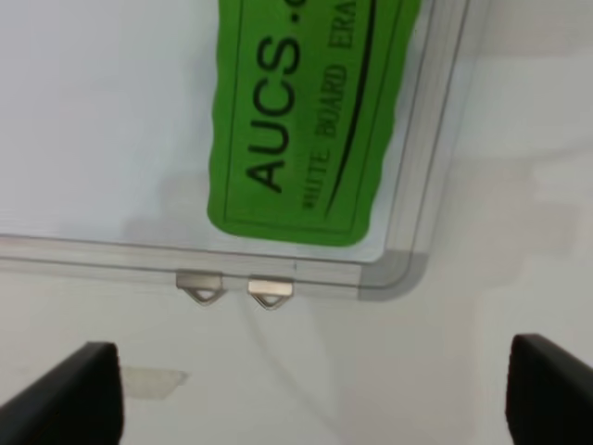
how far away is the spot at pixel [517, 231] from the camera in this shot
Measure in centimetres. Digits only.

22.5

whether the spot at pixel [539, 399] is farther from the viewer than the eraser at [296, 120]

nope

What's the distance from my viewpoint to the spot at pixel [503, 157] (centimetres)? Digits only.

20.9

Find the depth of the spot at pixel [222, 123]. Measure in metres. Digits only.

0.178

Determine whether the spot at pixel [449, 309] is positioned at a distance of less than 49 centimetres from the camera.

yep

